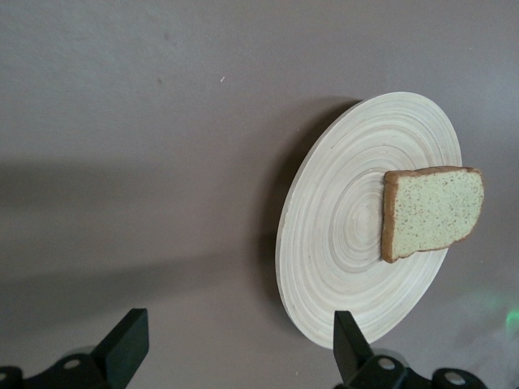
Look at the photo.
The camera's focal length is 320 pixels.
Question: how much sideways and how much vertical for the gripper to target the bread at 431,203
Reply in plain English.
Answer: Go 0.219 m right and 0.036 m up.

Question: Along the approach vector, what's the offset from the TCP to the bread at 431,203? Reply in plain English.
Answer: Approximately 0.225 m.

